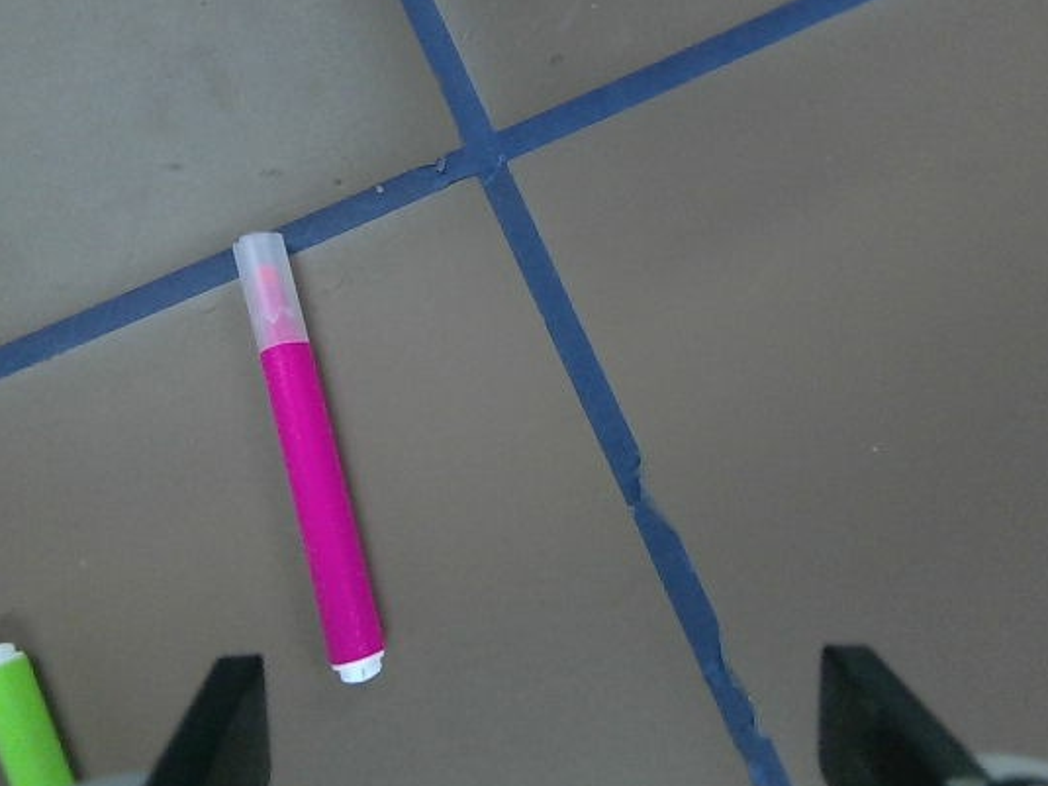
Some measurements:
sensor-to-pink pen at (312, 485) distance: 264 millimeters
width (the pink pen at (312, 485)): 16 millimeters
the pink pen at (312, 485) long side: 134 millimeters
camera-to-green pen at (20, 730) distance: 259 millimeters
